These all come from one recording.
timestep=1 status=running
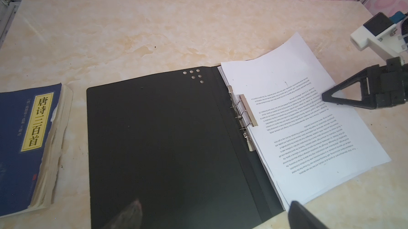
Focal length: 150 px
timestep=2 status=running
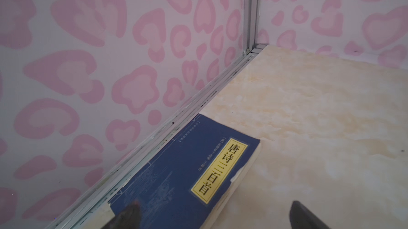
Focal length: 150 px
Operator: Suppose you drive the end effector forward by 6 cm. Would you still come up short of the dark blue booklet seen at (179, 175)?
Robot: yes
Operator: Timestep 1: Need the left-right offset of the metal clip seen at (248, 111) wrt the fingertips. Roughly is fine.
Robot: right 7 cm
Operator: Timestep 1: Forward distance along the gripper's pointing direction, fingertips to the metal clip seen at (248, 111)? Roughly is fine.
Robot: 21 cm
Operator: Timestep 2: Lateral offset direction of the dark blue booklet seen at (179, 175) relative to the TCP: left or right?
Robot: left
